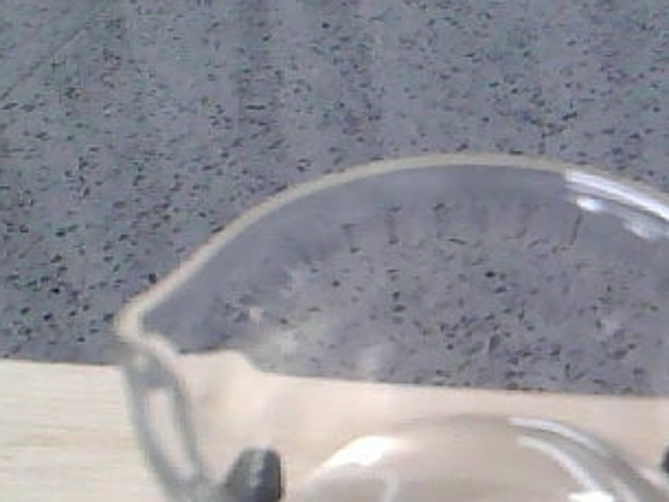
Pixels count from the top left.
The 3D distance between pixel x=316, y=128 and pixel x=310, y=481 comes to 13.9 centimetres.
The distance from the camera to pixel x=9, y=487 comes out to 16.6 centimetres.
From the camera, pixel x=529, y=130 is more distant than pixel x=310, y=481 by 10.3 centimetres.
Looking through the camera, pixel x=485, y=498 is about 14.5 centimetres away.
Pixel x=492, y=7 lies at roughly 31.9 centimetres from the camera.
The distance from the camera to pixel x=314, y=16 is 33.6 centimetres.
The estimated distance from pixel x=485, y=498 to pixel x=314, y=16 is 22.0 centimetres.
